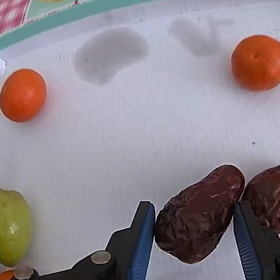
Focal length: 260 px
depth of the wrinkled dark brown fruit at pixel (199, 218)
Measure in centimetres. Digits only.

10.5

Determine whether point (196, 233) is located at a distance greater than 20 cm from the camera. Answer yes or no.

No

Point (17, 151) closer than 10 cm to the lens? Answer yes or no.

No

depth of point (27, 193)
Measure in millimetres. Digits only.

175

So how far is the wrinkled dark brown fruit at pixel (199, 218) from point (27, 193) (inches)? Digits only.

5.1

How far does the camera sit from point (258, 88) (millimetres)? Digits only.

142

